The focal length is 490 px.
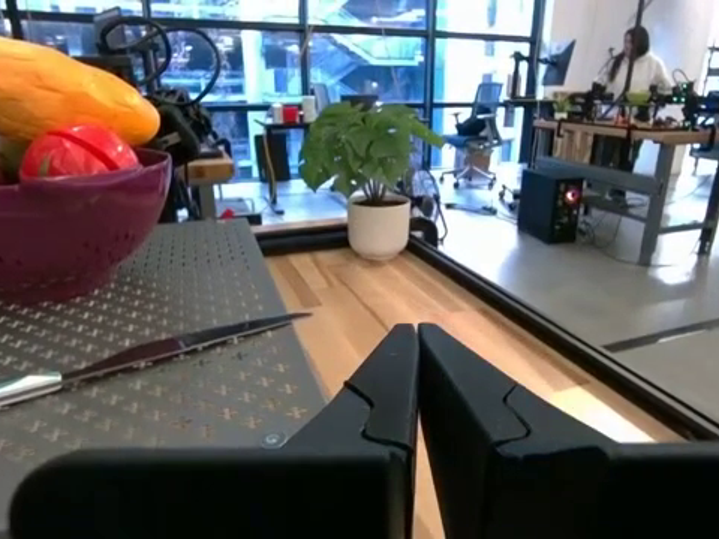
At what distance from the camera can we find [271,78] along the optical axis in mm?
3990

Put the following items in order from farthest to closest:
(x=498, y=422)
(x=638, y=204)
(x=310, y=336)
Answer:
(x=638, y=204)
(x=310, y=336)
(x=498, y=422)

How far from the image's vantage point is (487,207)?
427.9cm

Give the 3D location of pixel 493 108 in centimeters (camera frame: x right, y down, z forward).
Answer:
(130.4, -156.2, 467.3)

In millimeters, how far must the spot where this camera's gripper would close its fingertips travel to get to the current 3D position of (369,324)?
437

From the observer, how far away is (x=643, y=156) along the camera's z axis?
128.49 inches

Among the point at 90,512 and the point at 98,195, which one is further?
the point at 98,195

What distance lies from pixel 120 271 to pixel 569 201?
3.50 meters

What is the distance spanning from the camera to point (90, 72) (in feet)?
0.88

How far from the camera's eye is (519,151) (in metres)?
4.85

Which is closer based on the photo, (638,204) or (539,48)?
(638,204)

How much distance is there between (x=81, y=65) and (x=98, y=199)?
8.8cm

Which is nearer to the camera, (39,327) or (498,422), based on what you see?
(498,422)

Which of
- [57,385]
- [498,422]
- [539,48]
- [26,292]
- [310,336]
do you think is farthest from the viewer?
[539,48]

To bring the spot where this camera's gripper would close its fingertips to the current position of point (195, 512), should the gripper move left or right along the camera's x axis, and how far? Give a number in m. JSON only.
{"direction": "left", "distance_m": 0.027}

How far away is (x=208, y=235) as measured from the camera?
391mm

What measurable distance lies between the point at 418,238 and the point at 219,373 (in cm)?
59.6

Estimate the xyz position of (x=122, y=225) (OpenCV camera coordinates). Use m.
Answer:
(-0.123, -0.023, 0.258)

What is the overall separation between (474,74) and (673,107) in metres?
1.77

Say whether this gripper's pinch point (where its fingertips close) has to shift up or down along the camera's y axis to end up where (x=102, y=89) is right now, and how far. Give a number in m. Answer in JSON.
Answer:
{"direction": "up", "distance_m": 0.116}

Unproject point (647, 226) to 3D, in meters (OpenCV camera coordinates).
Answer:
(1.831, -0.271, 3.009)

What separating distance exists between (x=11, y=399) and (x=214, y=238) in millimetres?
209

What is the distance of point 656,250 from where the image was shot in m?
3.12

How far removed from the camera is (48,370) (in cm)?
21.0

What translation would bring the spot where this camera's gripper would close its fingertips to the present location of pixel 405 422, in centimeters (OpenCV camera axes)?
(-0.9, 0.2, -4.5)

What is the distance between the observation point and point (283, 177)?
4.23 meters

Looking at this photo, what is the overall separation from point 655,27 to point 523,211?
1.70 metres
